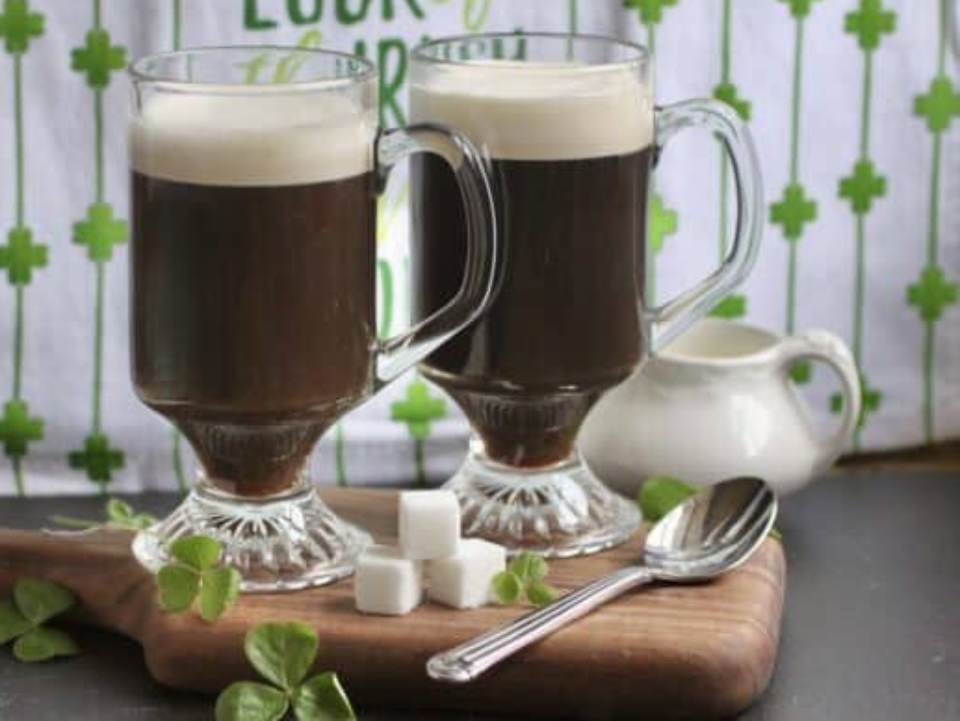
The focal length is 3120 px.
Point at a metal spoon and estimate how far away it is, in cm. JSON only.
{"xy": [665, 556], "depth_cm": 85.4}
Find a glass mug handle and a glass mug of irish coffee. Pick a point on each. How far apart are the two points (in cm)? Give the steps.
Glass mug handle: pixel (476, 244), depth ≈ 83.7 cm
Glass mug of irish coffee: pixel (270, 285), depth ≈ 81.1 cm
Gap across the image ≈ 5.5 cm
Depth gap = 83.7 − 81.1 = 2.6 cm
Total distance = √(gap across the image² + depth gap²) = √(5.5² + 2.6²) = 6.1 cm
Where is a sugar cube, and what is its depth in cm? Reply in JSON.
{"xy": [465, 573], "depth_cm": 82.0}
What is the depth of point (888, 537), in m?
0.937
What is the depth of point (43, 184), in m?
0.976
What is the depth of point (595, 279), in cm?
85.8
